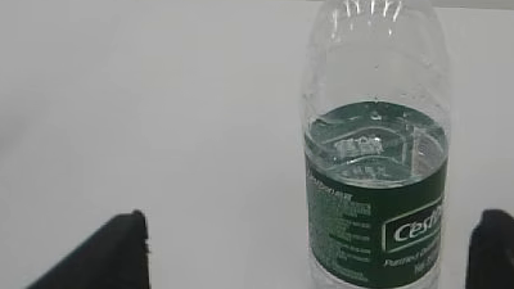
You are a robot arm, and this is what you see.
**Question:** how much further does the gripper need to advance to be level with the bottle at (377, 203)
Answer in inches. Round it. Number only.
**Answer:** 4

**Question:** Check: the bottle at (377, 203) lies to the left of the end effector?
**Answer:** no

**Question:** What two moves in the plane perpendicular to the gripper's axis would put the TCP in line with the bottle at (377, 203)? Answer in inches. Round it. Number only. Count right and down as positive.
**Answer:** 1, 3

